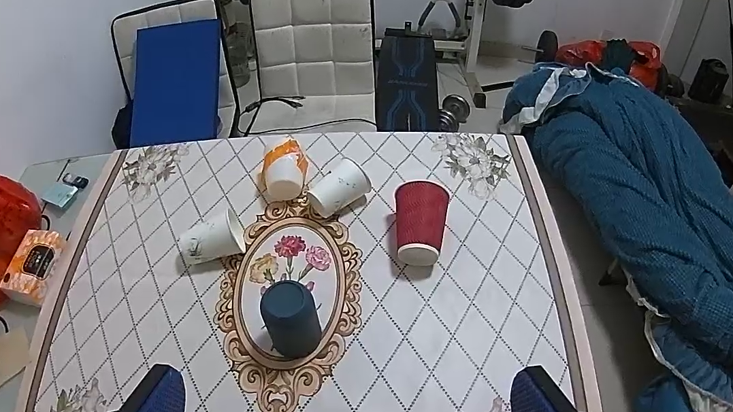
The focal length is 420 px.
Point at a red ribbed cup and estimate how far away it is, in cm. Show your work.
Location: (420, 222)
Edges: (417, 269), (423, 181)
Size in pixels = √((423 − 417)² + (269 − 181)²) = 88 px
Real size ≈ 14.4 cm
Distance from the camera = focal length × real size / size in pixels = 420 × 14.4 / 88 = 68.7 cm
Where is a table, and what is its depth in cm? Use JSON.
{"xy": [416, 334], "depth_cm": 60.5}
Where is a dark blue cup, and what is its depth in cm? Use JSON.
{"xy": [290, 319], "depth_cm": 52.1}
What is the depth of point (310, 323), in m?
0.552
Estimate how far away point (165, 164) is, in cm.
82.8
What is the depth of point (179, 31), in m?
1.105
